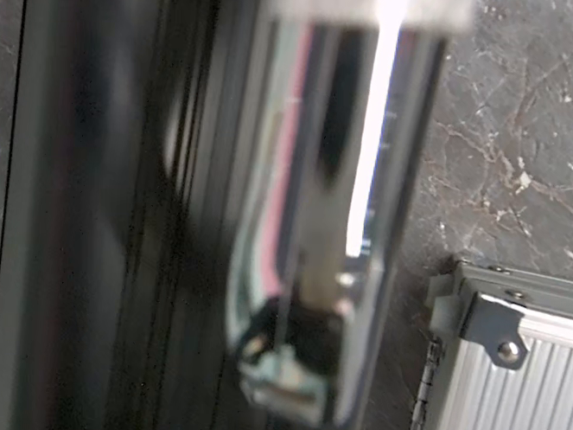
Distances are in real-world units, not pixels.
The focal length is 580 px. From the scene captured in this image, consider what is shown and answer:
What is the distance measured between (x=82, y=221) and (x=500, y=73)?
216 millimetres

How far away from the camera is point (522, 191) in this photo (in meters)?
0.258

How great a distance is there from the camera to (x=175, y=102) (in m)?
0.075

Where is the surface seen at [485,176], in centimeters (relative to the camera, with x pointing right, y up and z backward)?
(7.7, 1.5, -25.9)

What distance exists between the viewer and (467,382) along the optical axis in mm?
209

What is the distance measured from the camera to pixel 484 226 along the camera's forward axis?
0.859ft

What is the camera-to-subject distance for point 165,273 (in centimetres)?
8.0

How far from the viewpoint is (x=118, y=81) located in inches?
2.82

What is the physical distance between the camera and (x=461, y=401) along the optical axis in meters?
0.210

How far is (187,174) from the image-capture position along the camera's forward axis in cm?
7.8

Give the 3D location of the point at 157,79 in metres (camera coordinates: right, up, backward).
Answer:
(-0.017, 0.016, -0.073)

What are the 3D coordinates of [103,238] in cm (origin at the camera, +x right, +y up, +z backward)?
(-2.5, -0.3, -7.5)

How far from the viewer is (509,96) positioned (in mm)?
254
